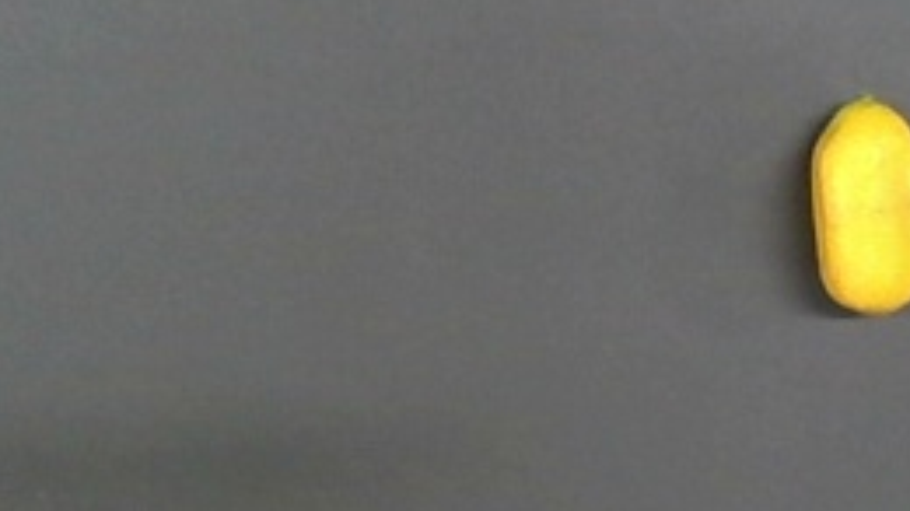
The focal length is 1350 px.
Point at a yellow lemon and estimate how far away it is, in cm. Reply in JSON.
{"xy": [873, 208], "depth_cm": 52.7}
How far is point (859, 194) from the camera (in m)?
0.527
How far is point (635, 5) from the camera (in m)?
0.557
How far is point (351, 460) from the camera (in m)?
0.589
